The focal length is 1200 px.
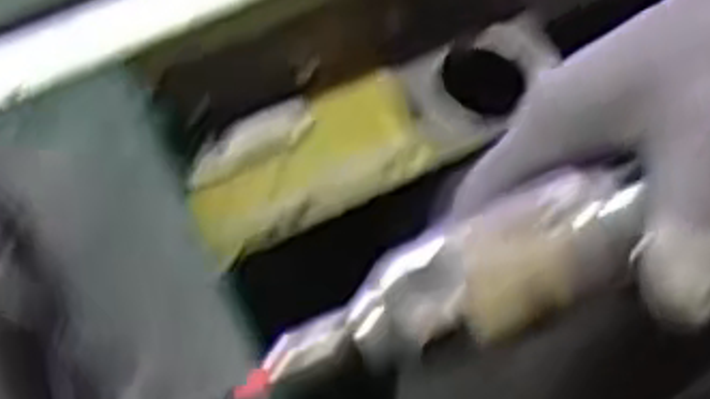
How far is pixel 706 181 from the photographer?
31.7 cm

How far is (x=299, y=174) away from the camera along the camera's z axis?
0.461 metres

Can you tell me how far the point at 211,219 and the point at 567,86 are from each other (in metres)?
0.156

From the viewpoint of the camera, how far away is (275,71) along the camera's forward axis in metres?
0.473

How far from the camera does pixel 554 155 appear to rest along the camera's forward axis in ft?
1.157

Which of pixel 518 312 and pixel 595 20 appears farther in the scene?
pixel 595 20

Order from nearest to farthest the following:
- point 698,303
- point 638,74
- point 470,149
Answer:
point 698,303 < point 638,74 < point 470,149

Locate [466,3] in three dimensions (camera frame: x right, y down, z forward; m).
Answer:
(0.047, -0.082, 0.500)

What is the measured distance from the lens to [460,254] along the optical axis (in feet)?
1.116

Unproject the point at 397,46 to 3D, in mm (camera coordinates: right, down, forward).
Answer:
(18, -65, 507)

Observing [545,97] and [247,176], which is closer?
[545,97]

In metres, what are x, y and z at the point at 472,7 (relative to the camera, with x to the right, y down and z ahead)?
(0.050, -0.081, 0.504)

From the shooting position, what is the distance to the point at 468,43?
49.6cm

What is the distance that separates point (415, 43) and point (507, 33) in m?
0.041

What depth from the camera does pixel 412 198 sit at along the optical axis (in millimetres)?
460

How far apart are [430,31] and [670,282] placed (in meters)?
0.218

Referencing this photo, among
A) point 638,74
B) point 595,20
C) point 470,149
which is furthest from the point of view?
point 595,20

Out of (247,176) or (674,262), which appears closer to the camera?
(674,262)

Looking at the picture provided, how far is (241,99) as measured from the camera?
480 mm

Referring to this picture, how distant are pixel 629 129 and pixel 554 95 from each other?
0.030 metres

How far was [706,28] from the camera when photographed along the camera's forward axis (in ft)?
1.097

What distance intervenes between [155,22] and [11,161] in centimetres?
9.4

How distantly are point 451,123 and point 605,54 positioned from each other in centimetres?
12.1
